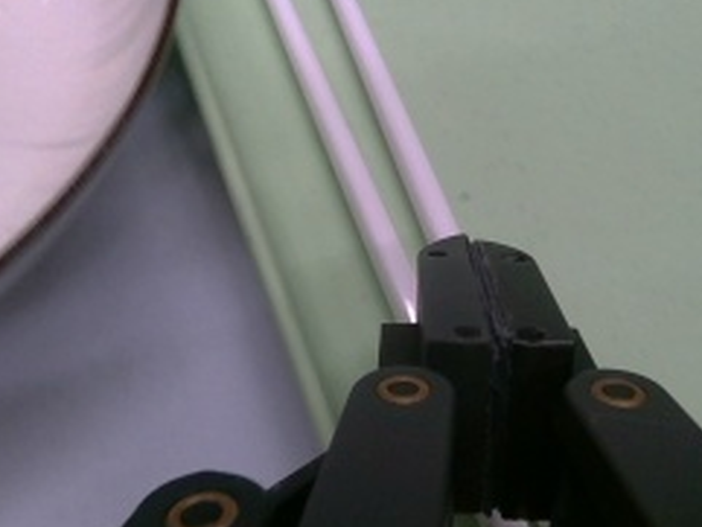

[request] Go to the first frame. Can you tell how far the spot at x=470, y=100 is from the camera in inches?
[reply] 5.7 inches
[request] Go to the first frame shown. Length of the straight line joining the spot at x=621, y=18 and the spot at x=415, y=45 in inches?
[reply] 2.2 inches
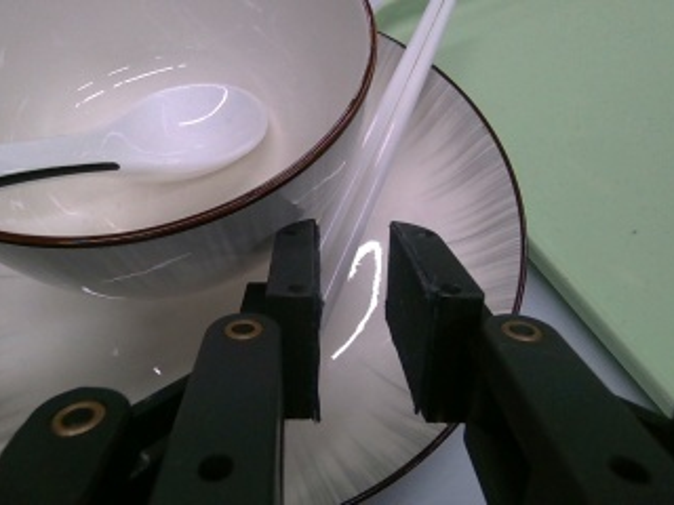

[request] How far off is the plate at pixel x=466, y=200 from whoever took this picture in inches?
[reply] 6.1 inches
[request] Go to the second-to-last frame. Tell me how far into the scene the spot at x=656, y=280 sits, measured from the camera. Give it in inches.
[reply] 5.0 inches
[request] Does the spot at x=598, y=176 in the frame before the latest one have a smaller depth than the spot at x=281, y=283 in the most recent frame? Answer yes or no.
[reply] No
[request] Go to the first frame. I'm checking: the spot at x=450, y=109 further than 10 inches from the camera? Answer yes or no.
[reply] No
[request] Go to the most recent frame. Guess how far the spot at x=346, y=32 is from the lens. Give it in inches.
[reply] 4.8 inches
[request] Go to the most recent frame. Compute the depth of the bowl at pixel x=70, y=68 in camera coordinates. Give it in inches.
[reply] 5.3 inches
